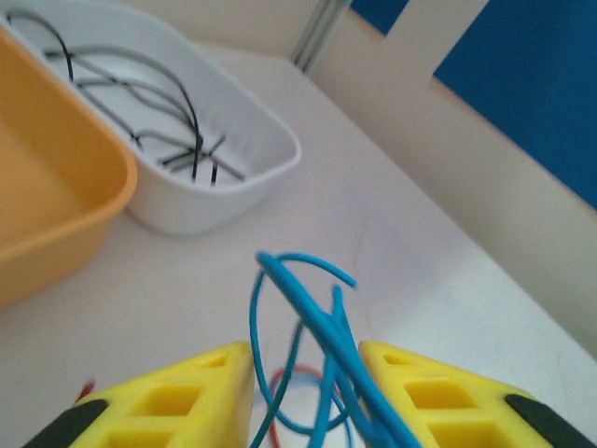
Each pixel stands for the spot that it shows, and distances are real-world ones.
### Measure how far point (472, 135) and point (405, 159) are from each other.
0.116 m

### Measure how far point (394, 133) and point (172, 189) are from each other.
0.515 m

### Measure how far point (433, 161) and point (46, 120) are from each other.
0.554 m

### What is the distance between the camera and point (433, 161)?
0.625 m

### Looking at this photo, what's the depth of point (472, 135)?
0.581 m

